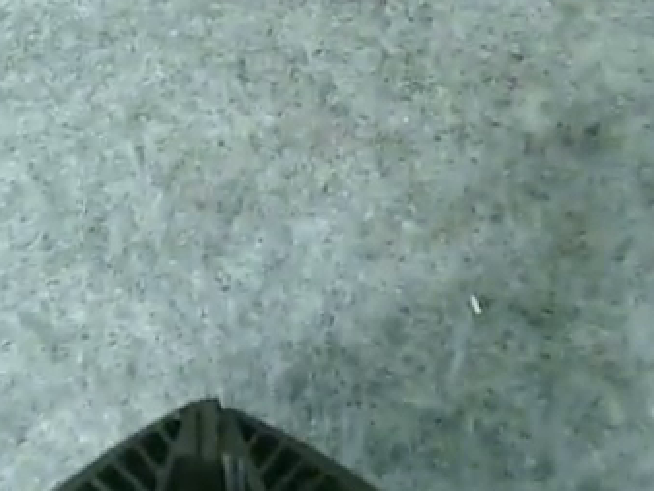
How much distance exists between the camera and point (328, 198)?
179 mm

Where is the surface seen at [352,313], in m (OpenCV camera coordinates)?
(0.005, 0.013, 0.169)

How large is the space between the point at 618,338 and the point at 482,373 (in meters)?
0.03

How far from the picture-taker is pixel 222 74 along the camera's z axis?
191mm

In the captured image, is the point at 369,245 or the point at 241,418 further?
the point at 369,245

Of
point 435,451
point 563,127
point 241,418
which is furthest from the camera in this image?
point 563,127

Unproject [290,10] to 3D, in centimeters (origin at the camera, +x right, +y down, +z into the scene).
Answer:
(-0.8, -5.2, 19.7)

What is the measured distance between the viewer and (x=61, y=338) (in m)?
0.17

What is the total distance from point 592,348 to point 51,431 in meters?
0.10

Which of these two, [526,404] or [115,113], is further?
[115,113]

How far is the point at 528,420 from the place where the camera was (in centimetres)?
16.0

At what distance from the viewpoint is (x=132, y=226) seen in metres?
0.18

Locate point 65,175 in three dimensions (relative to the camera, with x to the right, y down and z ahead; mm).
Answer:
(-56, -15, 184)

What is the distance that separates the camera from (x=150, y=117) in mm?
188

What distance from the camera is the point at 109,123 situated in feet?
0.62

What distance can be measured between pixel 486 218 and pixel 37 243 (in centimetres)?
9.1

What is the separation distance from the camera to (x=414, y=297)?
0.17 m

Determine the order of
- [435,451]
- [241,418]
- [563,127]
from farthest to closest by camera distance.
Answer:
[563,127], [435,451], [241,418]

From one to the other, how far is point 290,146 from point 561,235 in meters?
0.06

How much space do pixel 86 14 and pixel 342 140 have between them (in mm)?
68

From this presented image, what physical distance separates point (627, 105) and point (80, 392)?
0.12 m

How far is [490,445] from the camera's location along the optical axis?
159mm

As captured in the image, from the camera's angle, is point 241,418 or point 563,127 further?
point 563,127
